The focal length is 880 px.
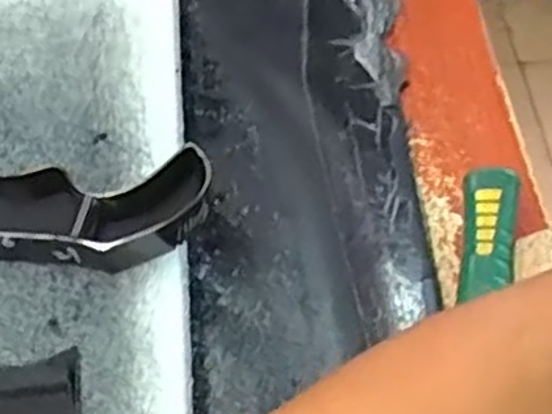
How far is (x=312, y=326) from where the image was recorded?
523 mm

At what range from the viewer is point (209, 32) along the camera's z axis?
0.654 m

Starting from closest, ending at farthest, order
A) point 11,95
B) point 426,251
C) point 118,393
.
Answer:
1. point 118,393
2. point 426,251
3. point 11,95

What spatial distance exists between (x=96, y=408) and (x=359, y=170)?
22.0cm

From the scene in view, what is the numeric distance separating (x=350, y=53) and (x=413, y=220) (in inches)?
5.54

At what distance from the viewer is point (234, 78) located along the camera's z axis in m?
0.633

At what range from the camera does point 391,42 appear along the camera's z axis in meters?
0.621

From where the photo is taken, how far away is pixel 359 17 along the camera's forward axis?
63.0 cm

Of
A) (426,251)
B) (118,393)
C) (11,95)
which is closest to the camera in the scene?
(118,393)

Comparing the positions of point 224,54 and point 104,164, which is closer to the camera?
point 104,164

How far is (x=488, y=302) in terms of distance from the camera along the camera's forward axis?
0.375 metres

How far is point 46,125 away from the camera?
57.3 centimetres

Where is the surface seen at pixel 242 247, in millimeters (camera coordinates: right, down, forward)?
(-22, 26, 564)

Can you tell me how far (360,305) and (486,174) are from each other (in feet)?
0.354

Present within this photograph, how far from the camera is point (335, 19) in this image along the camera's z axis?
24.93 inches

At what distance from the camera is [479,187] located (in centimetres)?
52.4

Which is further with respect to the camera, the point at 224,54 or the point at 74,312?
the point at 224,54

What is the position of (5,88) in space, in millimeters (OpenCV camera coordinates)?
(-186, -82, 592)

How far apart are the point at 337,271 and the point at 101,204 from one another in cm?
14.8

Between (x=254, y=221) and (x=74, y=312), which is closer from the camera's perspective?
(x=74, y=312)

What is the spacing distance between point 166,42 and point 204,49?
4.8 cm

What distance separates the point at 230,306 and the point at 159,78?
164 mm

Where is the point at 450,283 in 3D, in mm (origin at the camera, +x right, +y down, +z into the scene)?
(102, 45, 521)
